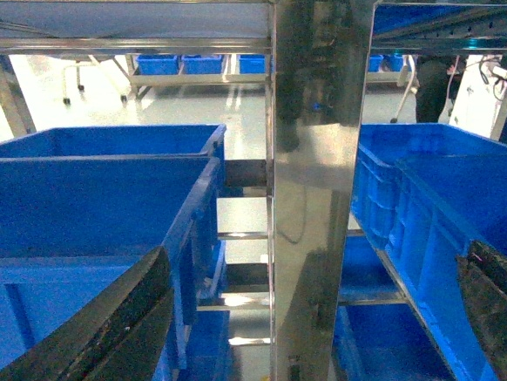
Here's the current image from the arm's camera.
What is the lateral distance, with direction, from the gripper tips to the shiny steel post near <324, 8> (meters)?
0.006 right

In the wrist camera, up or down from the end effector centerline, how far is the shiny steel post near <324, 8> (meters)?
0.060 up

